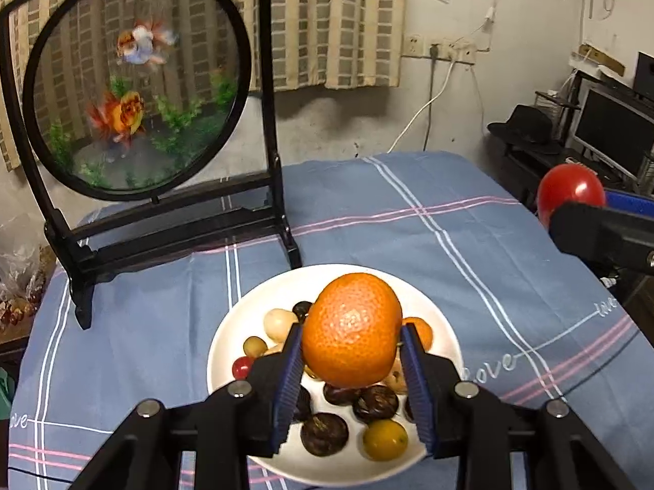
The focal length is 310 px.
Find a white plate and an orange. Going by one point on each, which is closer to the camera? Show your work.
White plate: at (347, 467), depth ≈ 22.4 cm
Orange: at (352, 323), depth ≈ 9.9 cm
Comparison: 9.9 < 22.4
Closer: orange
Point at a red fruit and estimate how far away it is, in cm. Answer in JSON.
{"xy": [569, 181], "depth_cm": 8.9}
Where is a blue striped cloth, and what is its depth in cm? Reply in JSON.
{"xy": [541, 332], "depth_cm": 33.6}
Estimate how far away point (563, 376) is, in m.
0.287
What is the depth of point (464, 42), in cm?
96.7
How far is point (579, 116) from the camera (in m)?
1.090
